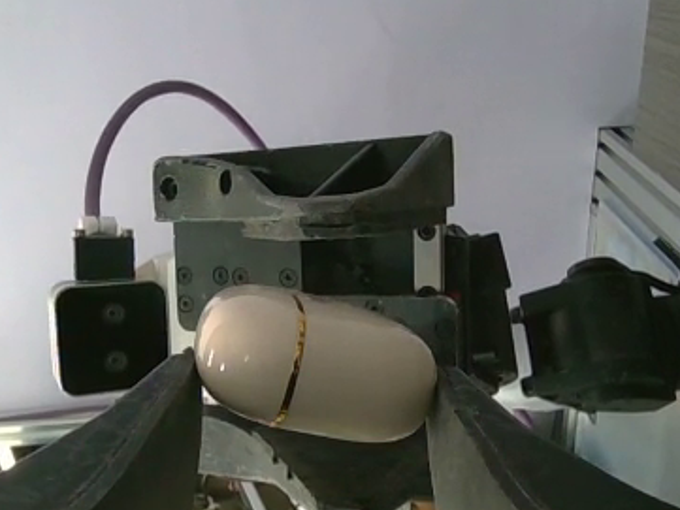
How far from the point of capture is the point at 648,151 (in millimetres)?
630

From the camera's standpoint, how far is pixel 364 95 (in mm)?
702

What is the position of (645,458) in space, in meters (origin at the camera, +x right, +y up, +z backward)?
(0.282, -0.188, -0.676)

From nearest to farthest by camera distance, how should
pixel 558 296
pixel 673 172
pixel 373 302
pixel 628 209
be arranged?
pixel 373 302, pixel 558 296, pixel 673 172, pixel 628 209

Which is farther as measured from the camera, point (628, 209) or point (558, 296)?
point (628, 209)

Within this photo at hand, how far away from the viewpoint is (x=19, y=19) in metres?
0.649

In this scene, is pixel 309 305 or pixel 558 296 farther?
pixel 558 296

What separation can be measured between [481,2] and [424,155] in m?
0.527

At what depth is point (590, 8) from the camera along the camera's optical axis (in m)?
0.680

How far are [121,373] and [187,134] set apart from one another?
46.7 centimetres

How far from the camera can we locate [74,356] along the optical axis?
268mm

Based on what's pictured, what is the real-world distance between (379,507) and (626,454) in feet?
2.107

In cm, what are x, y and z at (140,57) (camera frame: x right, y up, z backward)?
(-18.1, 17.9, -67.2)

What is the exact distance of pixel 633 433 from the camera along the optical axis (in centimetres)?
69.7

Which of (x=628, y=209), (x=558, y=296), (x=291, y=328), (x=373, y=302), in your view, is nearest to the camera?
(x=291, y=328)

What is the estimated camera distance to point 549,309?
1.485 feet

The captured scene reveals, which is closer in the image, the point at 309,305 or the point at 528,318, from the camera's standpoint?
the point at 309,305

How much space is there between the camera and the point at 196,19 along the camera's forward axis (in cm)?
66.1

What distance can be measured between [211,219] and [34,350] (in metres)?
0.653

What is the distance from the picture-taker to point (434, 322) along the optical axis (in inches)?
8.71

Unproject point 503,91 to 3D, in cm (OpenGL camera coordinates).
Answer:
(15.6, 15.5, -70.9)

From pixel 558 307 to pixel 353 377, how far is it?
341mm

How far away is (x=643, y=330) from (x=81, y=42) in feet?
1.721
